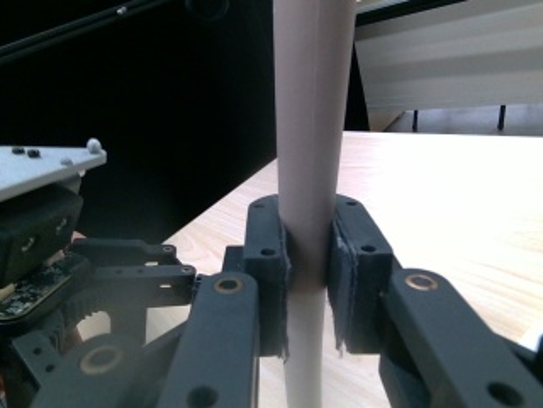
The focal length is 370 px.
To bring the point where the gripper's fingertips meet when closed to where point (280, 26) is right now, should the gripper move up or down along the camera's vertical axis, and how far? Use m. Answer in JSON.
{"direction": "up", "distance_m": 0.040}

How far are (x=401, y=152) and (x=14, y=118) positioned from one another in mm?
1096

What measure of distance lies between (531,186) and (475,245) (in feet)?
0.349

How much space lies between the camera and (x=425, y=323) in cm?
6.1

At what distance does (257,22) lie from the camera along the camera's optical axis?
1528 mm

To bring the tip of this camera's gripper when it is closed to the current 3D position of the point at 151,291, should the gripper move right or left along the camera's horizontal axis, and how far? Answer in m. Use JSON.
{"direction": "left", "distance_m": 0.067}

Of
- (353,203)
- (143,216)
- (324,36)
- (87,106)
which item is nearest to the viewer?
(324,36)

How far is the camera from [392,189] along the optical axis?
0.462 meters

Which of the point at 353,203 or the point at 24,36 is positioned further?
the point at 24,36

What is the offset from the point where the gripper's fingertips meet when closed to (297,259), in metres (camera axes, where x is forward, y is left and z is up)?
(-0.017, 0.001, -0.008)

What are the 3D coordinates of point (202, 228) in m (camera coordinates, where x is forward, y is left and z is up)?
(0.553, 0.103, -0.037)

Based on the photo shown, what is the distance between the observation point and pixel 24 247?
148mm

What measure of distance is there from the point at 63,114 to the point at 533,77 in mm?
1614

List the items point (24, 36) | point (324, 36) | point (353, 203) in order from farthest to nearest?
point (24, 36) → point (353, 203) → point (324, 36)

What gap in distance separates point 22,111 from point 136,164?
38.3 centimetres

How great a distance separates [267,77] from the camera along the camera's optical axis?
1.660 metres

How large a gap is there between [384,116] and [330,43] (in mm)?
2323

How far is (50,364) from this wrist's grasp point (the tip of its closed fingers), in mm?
98

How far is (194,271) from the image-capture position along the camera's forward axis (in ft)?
0.619

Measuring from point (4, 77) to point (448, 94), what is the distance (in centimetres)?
160.8

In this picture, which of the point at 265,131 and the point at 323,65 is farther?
the point at 265,131

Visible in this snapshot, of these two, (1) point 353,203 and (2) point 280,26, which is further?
(1) point 353,203

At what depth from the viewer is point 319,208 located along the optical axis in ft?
0.287

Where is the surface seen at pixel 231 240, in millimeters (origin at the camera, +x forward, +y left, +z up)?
(497, 53, -49)

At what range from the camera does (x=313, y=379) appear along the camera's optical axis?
140 mm

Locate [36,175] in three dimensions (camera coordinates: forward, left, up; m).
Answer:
(0.147, 0.095, 0.011)

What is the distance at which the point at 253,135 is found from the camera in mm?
1717
